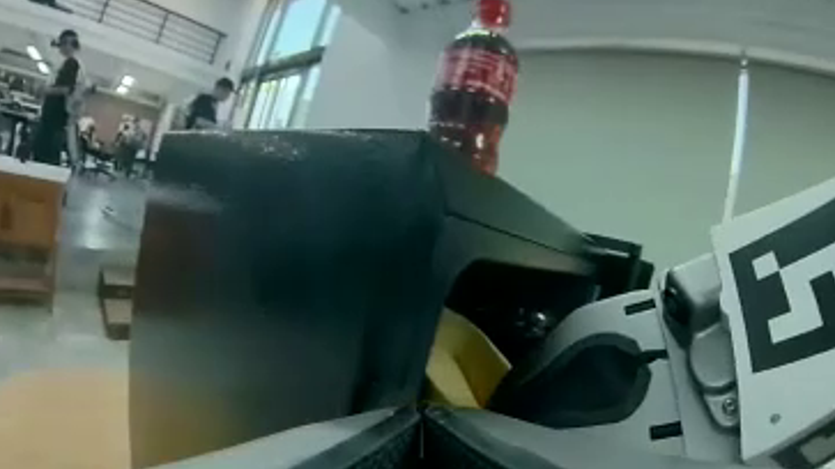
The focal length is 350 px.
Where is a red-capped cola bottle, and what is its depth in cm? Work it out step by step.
Location: (475, 90)
Edges: (438, 72), (515, 89)
Size in the image = sqrt((515 - 438)^2 + (89 - 72)^2) = 79 px
Physical size ≈ 5.5 cm
Distance from the camera = focal length * physical size / size in the image = 350 * 5.5 / 79 = 24.4 cm
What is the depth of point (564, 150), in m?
2.234
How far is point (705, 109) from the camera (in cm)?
166.3
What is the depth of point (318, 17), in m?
4.672
